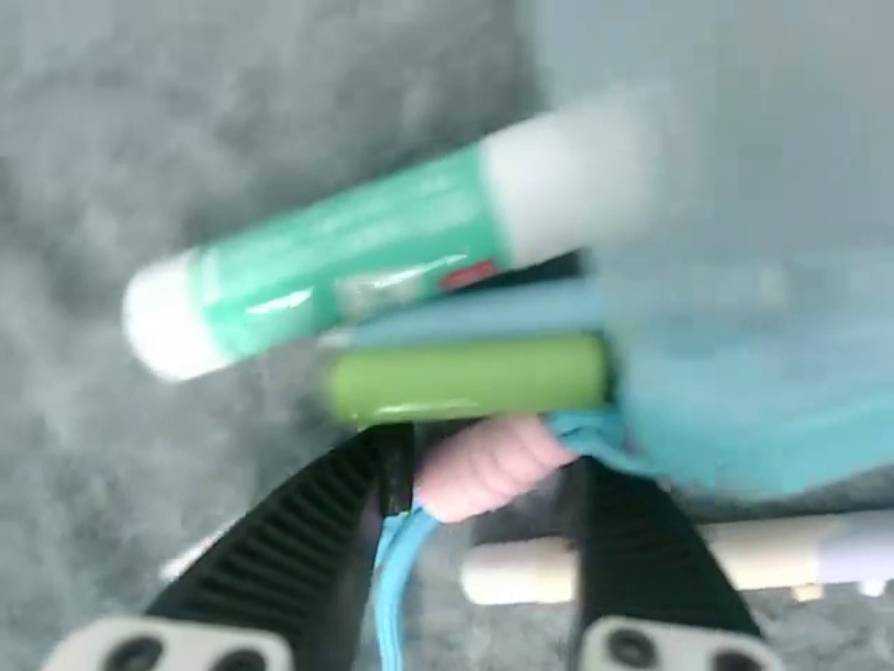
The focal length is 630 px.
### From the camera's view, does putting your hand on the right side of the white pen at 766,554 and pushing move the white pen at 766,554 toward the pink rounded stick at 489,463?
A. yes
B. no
A

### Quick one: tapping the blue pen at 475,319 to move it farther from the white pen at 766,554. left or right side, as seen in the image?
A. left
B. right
B

